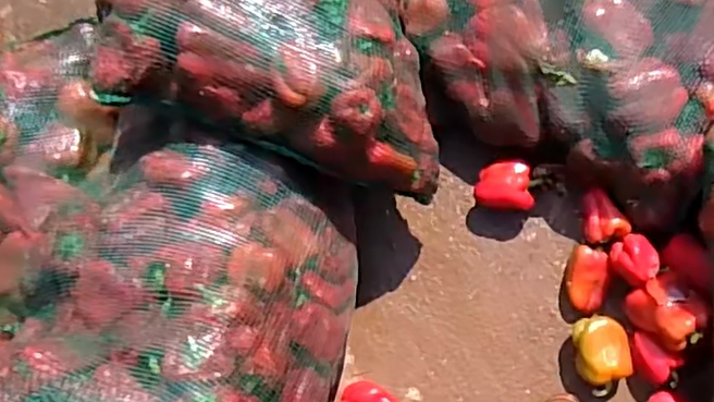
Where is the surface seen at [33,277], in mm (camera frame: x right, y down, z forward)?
(-420, 100, 990)

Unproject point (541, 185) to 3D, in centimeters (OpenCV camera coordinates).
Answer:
(31.3, -2.6, 114.8)

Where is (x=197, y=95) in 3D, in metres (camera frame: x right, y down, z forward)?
(-0.199, -0.135, 0.930)

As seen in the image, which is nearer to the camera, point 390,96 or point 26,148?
point 390,96

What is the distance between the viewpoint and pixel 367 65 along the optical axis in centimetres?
91.3

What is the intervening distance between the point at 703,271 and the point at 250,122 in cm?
69.8

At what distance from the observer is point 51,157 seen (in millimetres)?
1172

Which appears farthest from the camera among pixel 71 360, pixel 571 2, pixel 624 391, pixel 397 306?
pixel 397 306

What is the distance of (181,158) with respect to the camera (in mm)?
996

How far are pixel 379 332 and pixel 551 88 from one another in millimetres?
507

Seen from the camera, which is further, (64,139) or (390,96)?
(64,139)

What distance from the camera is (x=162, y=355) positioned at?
861 mm

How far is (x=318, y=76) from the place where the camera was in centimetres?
89.3

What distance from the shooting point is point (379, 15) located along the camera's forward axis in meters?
0.956

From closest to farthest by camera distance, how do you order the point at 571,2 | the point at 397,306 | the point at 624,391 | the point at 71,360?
the point at 71,360, the point at 571,2, the point at 624,391, the point at 397,306

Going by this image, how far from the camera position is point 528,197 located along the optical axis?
1.114 meters

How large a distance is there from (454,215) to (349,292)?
0.242 m

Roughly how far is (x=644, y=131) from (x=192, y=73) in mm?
625

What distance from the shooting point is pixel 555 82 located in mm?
1011

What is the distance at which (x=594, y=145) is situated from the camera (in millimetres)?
1016

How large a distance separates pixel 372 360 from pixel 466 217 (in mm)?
294

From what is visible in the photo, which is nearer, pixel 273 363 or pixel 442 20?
pixel 273 363

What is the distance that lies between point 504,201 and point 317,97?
0.385 m
